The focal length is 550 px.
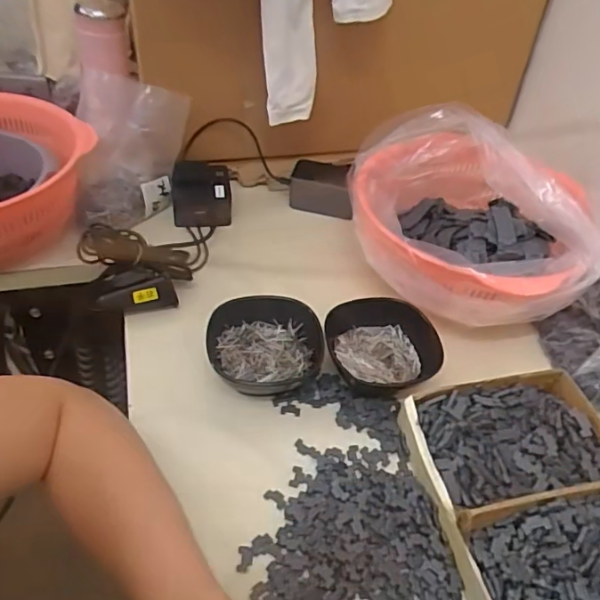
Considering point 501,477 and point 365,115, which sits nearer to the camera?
point 501,477

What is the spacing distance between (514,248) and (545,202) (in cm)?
5.5

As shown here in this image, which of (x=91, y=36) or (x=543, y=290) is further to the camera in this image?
(x=91, y=36)

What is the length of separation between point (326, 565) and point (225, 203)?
16.60 inches

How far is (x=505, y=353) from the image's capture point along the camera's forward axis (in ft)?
1.96

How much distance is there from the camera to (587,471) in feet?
1.49

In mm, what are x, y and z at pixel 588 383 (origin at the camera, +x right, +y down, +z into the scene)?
(278, 80, 531)

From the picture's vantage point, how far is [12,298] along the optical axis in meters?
0.77

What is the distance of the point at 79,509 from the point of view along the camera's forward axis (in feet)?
1.16

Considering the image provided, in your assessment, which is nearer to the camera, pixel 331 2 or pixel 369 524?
pixel 369 524

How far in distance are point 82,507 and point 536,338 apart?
47.9 centimetres

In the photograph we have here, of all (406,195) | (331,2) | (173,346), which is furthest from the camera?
(406,195)

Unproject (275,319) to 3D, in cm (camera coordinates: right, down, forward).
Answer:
(-2.5, 1.9, 55.3)

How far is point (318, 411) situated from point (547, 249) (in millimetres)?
295

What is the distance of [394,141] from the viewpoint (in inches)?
26.02

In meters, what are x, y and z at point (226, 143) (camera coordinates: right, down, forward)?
(-0.098, -0.208, 0.732)

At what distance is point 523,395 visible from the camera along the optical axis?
498 mm

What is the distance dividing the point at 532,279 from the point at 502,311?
39 mm

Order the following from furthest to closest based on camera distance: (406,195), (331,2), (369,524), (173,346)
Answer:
(406,195), (331,2), (173,346), (369,524)

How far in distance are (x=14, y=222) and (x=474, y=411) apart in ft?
1.52

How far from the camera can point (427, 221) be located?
675mm

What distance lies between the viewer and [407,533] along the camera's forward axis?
1.396ft

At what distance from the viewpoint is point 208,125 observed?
2.312ft
